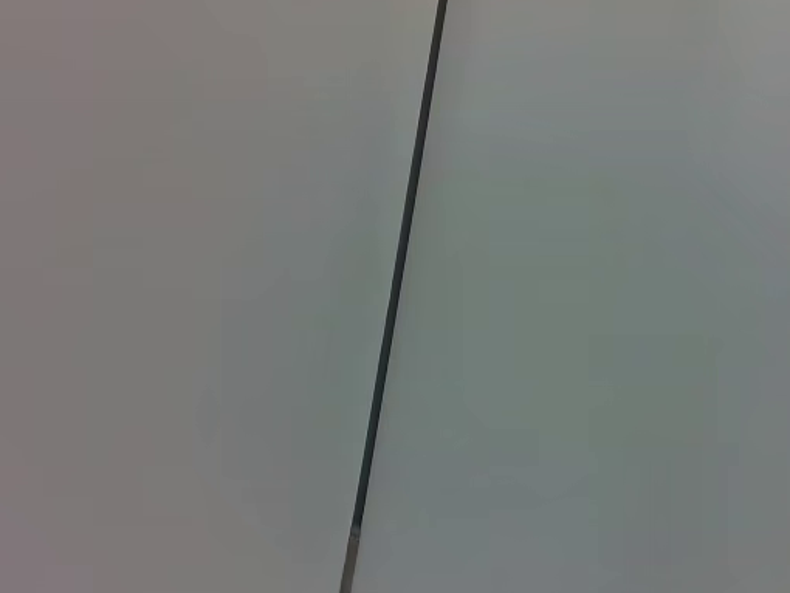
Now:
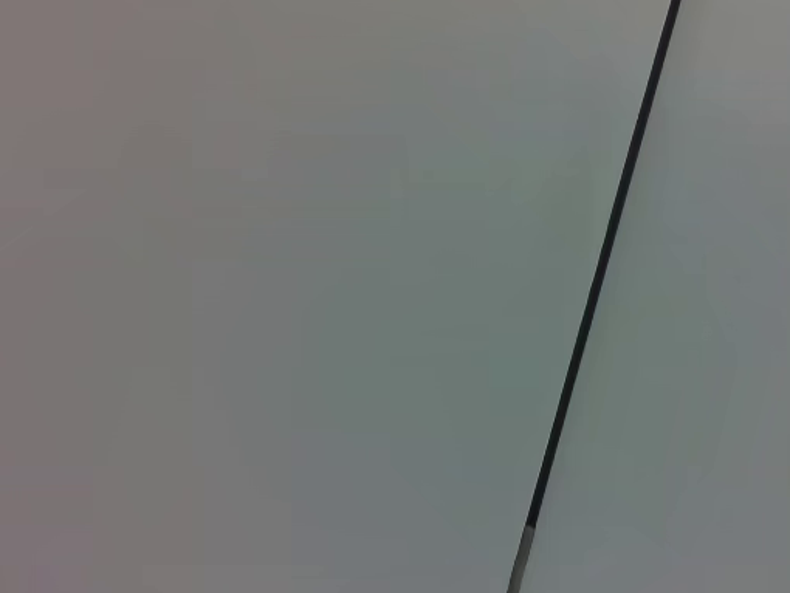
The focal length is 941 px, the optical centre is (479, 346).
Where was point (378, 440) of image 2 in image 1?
[204, 466]
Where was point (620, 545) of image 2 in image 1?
[438, 532]
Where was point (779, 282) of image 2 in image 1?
[551, 285]
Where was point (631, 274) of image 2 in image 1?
[424, 291]
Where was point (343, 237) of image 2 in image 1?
[150, 284]
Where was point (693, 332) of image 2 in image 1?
[482, 336]
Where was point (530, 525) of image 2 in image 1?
[356, 527]
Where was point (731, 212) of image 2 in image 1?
[505, 228]
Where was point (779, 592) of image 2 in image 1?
[577, 552]
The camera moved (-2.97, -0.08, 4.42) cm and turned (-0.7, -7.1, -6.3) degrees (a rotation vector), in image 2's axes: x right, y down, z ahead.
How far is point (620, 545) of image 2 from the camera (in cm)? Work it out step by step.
Same point in image 1: (438, 532)
Lens distortion: small
Corrected for the turn = (438, 532) rotated by (0.7, 7.1, 6.3) degrees = (535, 521)
Parallax in x = 535 - 620 = -85 px
Pixels from centre = 535 - 479 = 56 px
Depth = (focal length * move right - pixels from centre * move ahead) / parallax = (941 * (-2.97) - 56 * 4.42) / (-85) = (-2794.77 - 247.52) / (-85) = -3042.29 / (-85) = 35.8 cm
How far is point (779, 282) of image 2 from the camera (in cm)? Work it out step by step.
Same point in image 1: (551, 285)
Lens distortion: small
Corrected for the turn = (551, 285) rotated by (0.7, 7.1, 6.3) degrees = (677, 287)
Parallax in x = 677 - 779 = -102 px
Pixels from centre = 677 - 479 = 198 px
Depth = (focal length * move right - pixels from centre * move ahead) / parallax = (941 * (-2.97) - 198 * 4.42) / (-102) = (-2794.77 - 875.16) / (-102) = -3669.93 / (-102) = 36.0 cm
